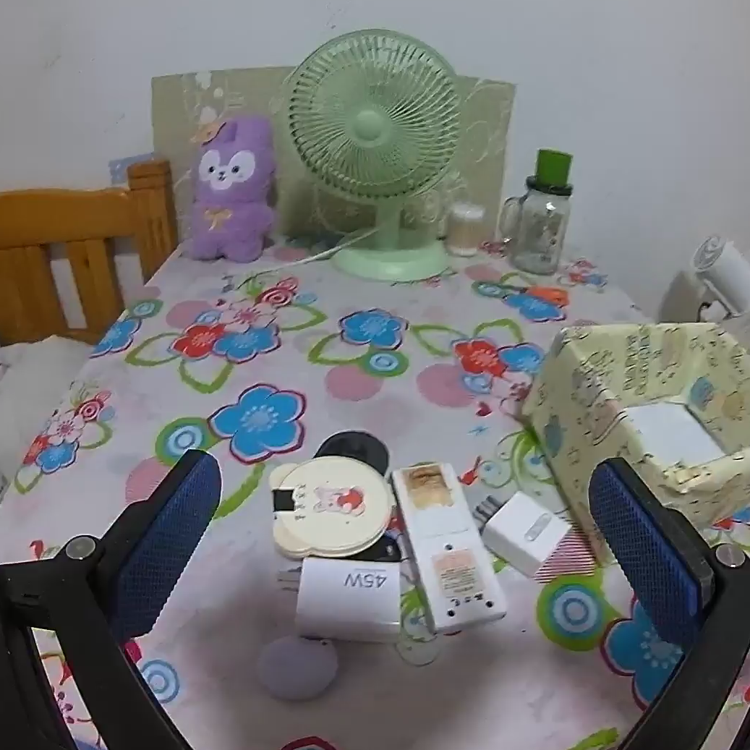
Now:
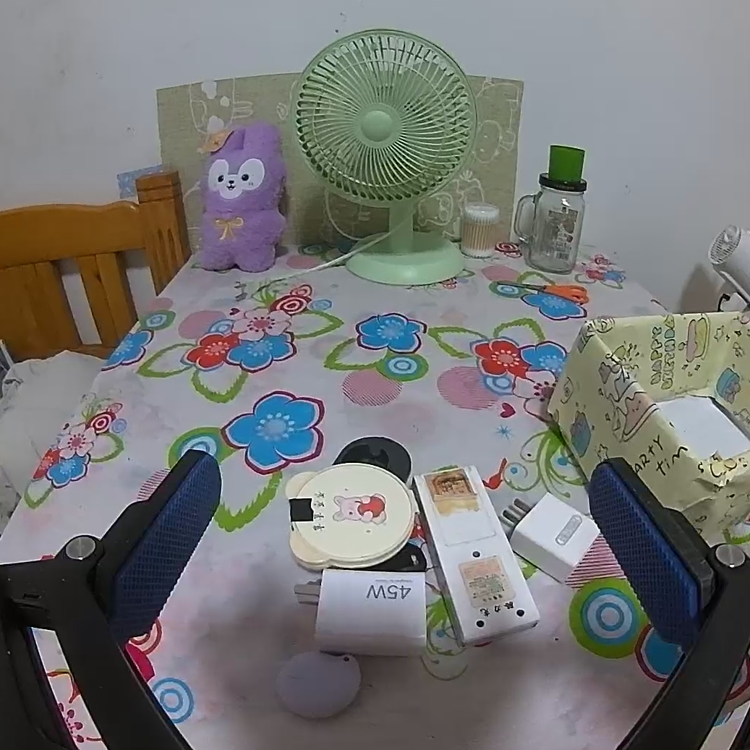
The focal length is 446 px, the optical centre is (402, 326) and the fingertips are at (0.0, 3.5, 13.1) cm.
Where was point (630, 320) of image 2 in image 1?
[606, 327]
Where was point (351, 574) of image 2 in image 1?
[330, 563]
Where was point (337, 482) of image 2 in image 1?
[318, 474]
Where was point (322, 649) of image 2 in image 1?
[301, 634]
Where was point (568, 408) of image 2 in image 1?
[542, 411]
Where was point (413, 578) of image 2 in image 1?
[388, 568]
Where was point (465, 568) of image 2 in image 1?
[438, 560]
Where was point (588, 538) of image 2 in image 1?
[556, 536]
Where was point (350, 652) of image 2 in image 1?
[328, 636]
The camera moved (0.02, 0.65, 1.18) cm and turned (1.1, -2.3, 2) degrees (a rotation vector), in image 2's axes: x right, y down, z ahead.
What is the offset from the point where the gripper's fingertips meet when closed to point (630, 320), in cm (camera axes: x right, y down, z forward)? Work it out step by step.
Match in image 1: (606, 327)
Lens distortion: too large to triangulate
Estimated depth: about 31.0 cm
Right of the camera: about 17.5 cm
Down from the camera: about -0.5 cm
Offset = (right, down, depth) - fingertips = (17.5, -0.5, 31.0) - (0.0, 3.5, 13.1) = (17.5, -4.0, 17.9) cm
Between the fingers? no
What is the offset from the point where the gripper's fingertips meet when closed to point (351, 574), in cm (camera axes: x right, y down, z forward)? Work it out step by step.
Match in image 1: (330, 563)
Lens distortion: too large to triangulate
Estimated depth: about 21.2 cm
Right of the camera: about -2.7 cm
Down from the camera: about 13.3 cm
Offset = (right, down, depth) - fingertips = (-2.7, 13.3, 21.2) - (0.0, 3.5, 13.1) = (-2.7, 9.8, 8.1) cm
Between the fingers? no
